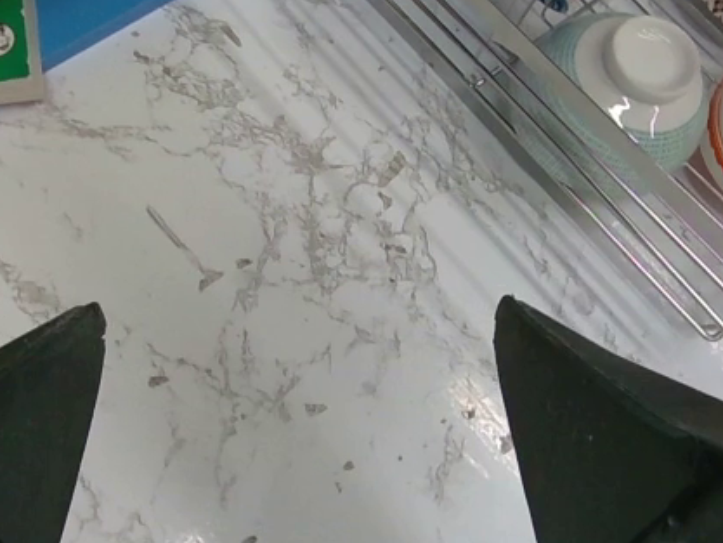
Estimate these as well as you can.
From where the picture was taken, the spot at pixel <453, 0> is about 45.3 cm away.
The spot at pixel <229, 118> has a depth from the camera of 40.8 cm.
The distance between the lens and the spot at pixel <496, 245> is 40.7 cm.
